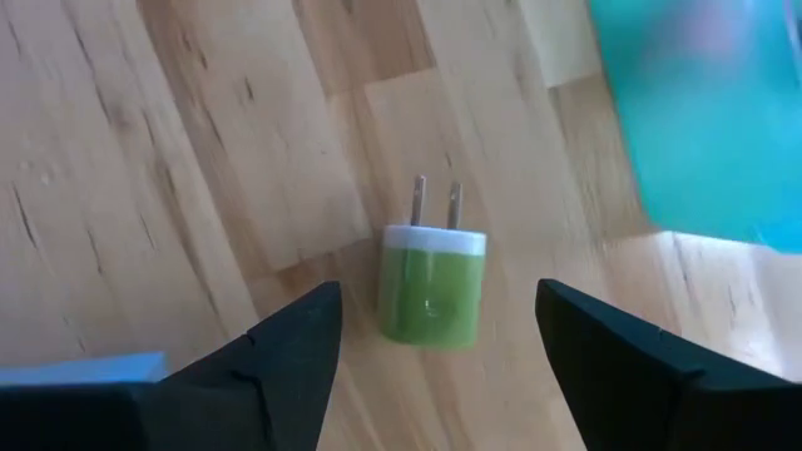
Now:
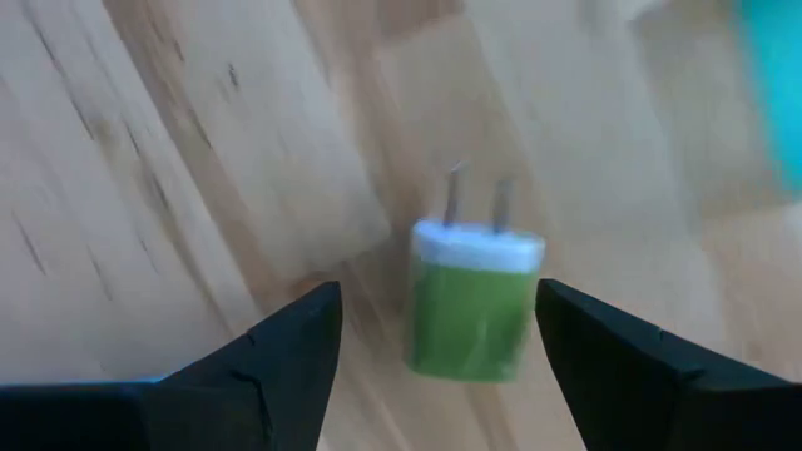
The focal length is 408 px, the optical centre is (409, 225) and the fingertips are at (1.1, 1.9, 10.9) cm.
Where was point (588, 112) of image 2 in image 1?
[519, 147]
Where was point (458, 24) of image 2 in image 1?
[431, 74]
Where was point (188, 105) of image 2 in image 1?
[205, 106]
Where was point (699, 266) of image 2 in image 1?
[594, 267]
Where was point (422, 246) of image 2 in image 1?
[395, 238]
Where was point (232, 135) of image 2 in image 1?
[242, 136]
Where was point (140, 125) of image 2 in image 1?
[158, 116]
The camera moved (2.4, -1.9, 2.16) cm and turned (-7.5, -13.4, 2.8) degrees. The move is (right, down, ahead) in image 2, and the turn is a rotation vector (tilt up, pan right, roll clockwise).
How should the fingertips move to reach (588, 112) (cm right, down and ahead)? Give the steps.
Match in image 1: (519, 147)
Lens distortion: small
With the camera's turn undone = (519, 147) rotated by (7.5, 13.4, -2.8) degrees = (631, 70)
Parallax in x = 631 - 588 = 43 px
Pixels from centre = 631 - 409 = 222 px
Depth = (focal length * move right - pixels from centre * move ahead) / parallax = (408 * 2.4 - 222 * 2.16) / 43 = (979.2 - 479.52) / 43 = 499.68 / 43 = 11.6 cm
Right of the camera = (x - centre x) * depth / focal length = (588 - 409) * 11.6 / 408 = 5.1 cm
Down from the camera = (y - centre y) * depth / focal length = (112 - 225) * 11.6 / 408 = -3.2 cm
From the fingertips = (right, down, depth) - fingertips = (5.1, -3.2, 11.6) - (1.1, 1.9, 10.9) = (4.0, -5.1, 0.7) cm
If I closed now, would that point be between the fingertips? no
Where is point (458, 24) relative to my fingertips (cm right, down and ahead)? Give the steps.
Match in image 1: (431, 74)
Lens distortion: small
With the camera's turn undone = (431, 74) rotated by (7.5, 13.4, -2.8) degrees = (525, -2)
Parallax in x = 525 - 458 = 67 px
Pixels from centre = 525 - 409 = 116 px
Depth = (focal length * move right - pixels from centre * move ahead) / parallax = (408 * 2.4 - 116 * 2.16) / 67 = (979.2 - 250.56) / 67 = 728.64 / 67 = 10.9 cm
Right of the camera = (x - centre x) * depth / focal length = (458 - 409) * 10.9 / 408 = 1.3 cm
Down from the camera = (y - centre y) * depth / focal length = (24 - 225) * 10.9 / 408 = -5.4 cm
From the fingertips = (right, down, depth) - fingertips = (1.3, -5.4, 10.9) - (1.1, 1.9, 10.9) = (0.2, -7.3, 0.0) cm
If I closed now, would that point be between the fingertips? no
